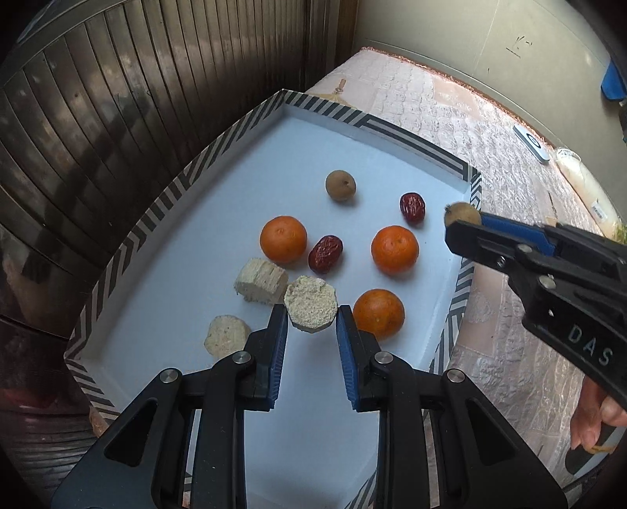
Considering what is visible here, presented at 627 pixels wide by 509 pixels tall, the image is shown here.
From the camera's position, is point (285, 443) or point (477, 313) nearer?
point (285, 443)

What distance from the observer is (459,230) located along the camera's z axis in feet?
0.34

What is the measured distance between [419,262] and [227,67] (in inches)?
14.02

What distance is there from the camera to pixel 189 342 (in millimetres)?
145

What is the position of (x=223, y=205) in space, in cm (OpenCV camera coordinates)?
(-7.2, -4.2, 19.0)

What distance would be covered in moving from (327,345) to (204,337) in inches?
3.28

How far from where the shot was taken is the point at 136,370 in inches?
5.15

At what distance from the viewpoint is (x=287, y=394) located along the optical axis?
135 mm

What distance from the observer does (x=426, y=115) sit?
0.904 feet

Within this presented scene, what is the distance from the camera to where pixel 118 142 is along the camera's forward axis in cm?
16.6

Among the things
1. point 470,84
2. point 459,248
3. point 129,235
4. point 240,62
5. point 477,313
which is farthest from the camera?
point 470,84

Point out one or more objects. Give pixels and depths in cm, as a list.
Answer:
- pale cut sugarcane chunk [310,304]: 11.5 cm

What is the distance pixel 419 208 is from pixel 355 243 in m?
0.06

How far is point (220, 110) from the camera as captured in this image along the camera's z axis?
11.79 inches

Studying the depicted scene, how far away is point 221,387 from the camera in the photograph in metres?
0.06

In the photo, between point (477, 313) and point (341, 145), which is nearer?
point (477, 313)

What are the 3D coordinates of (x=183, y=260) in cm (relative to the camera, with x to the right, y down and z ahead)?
(-9.8, 0.3, 16.9)

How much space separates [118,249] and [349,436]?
0.20m
